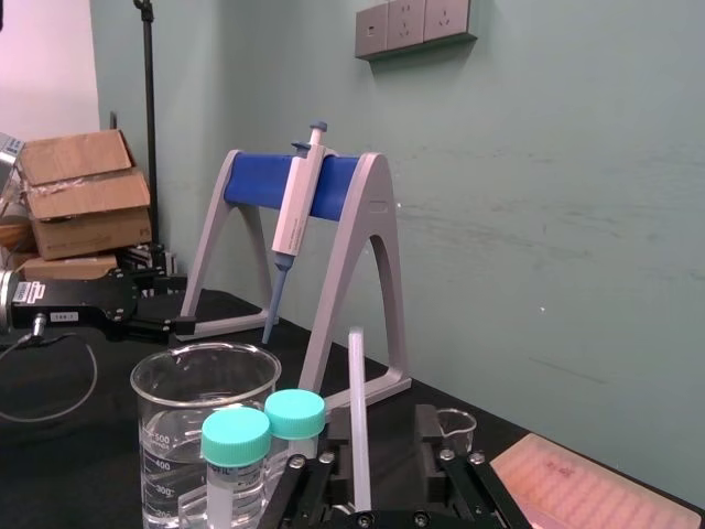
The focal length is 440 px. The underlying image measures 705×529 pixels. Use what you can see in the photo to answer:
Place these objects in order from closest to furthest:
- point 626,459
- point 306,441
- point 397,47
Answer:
1. point 306,441
2. point 626,459
3. point 397,47

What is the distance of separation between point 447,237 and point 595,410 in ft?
1.205

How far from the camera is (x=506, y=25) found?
67.7cm

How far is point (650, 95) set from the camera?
0.559m

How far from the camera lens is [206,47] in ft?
4.364

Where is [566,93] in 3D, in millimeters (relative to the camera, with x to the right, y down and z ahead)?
(306, -261, 628)

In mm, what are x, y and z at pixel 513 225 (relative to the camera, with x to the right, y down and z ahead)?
(257, -76, 709)

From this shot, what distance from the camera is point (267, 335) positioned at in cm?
46.9

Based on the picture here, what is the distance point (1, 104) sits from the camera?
1.996 m

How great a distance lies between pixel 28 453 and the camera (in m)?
0.364

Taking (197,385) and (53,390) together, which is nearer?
(197,385)

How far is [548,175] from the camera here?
0.661 meters

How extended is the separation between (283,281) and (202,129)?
1142mm

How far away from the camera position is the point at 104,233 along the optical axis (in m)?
1.673

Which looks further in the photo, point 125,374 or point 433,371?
point 433,371

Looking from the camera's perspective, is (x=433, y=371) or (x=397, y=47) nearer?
(x=397, y=47)

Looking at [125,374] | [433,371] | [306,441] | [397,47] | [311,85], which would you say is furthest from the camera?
[311,85]

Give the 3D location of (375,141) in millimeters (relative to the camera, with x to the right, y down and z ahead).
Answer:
(37, -268, 894)

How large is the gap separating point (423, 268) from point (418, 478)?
1.698 ft

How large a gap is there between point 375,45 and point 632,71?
0.450 meters

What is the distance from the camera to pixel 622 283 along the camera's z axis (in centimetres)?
60.7

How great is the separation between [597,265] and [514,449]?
40.0 cm

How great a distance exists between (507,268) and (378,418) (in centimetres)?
38.6
